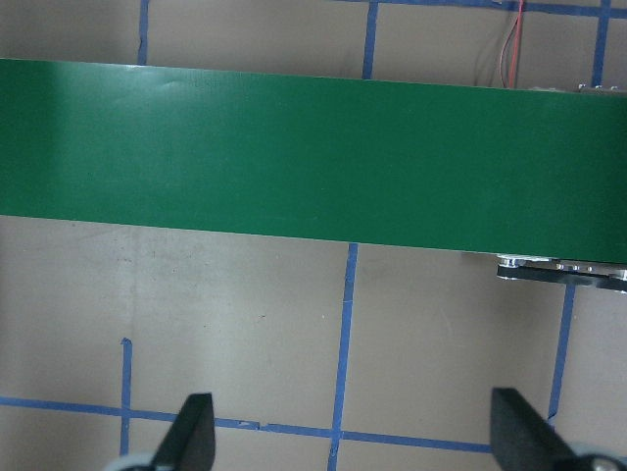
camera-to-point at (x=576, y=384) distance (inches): 19.6
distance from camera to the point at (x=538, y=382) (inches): 19.7
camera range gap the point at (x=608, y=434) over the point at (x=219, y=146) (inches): 3.2
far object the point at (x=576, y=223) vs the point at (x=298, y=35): point at (x=298, y=35)
